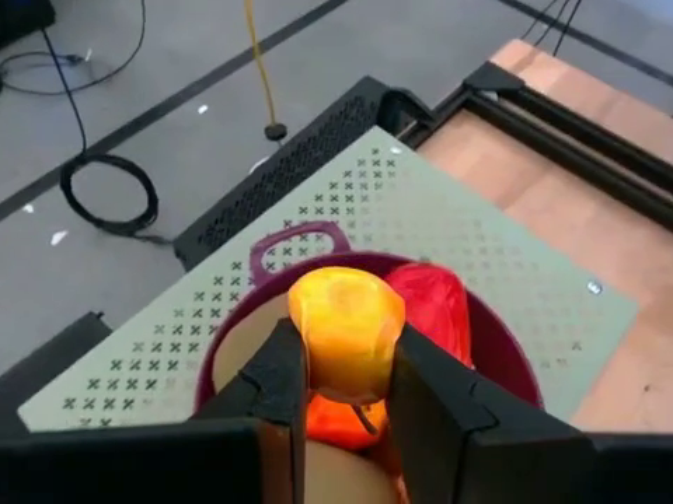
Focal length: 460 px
In three-dimensional space, how far apart are pixel (69, 279) and the orange fruit at (345, 333)? Reply in plain English. -> The Euclidean distance from pixel (69, 279) to the orange fruit at (345, 333) measures 147.1 cm.
In three-dimensional space, how far apart are the bowl at (504, 352) and pixel (108, 396)? Reply in plain English. -> The Euclidean distance from the bowl at (504, 352) to pixel (108, 396) measures 21.1 cm.
In three-dimensional space, how far apart are pixel (403, 112) and pixel (170, 347)? Reply in plain English. -> The Euclidean distance from pixel (403, 112) to pixel (170, 347) measures 43.3 cm.
